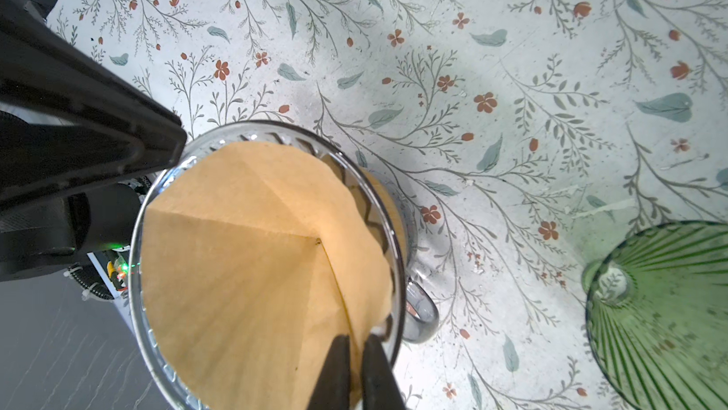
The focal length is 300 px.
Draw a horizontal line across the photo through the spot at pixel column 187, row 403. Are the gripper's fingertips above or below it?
In the photo, the gripper's fingertips are above the spot at pixel column 187, row 403.

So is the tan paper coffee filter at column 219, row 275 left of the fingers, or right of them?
The tan paper coffee filter at column 219, row 275? left.

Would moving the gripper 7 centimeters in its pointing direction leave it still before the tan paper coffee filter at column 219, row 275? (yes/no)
no

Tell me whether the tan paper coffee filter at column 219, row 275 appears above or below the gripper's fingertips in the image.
In the image, the tan paper coffee filter at column 219, row 275 is above the gripper's fingertips.

